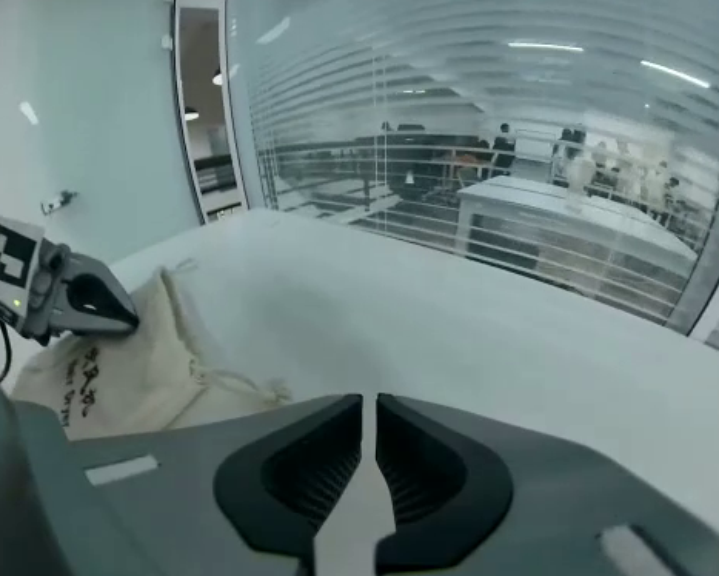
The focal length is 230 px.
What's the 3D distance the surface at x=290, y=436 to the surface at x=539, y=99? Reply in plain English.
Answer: The surface at x=539, y=99 lies at a distance from the surface at x=290, y=436 of about 381mm.
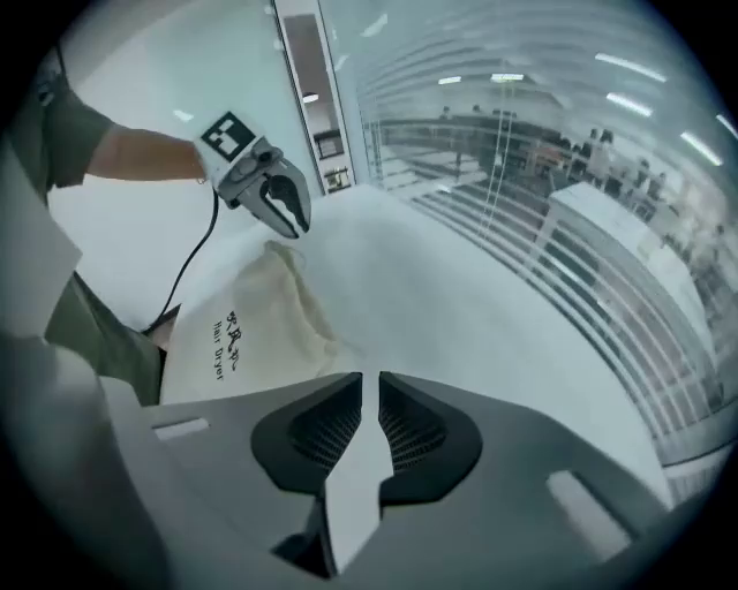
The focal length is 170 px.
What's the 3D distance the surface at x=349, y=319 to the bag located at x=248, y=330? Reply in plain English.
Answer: The bag located at x=248, y=330 lies at a distance from the surface at x=349, y=319 of about 163mm.
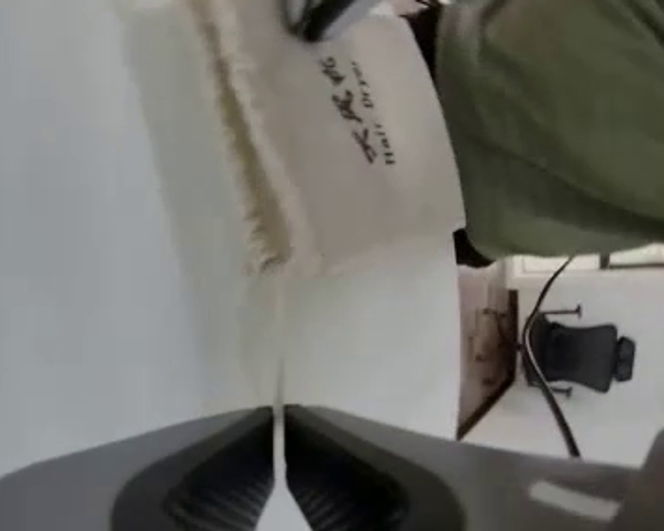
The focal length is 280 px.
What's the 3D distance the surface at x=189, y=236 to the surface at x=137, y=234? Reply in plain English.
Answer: The surface at x=137, y=234 lies at a distance from the surface at x=189, y=236 of about 29mm.
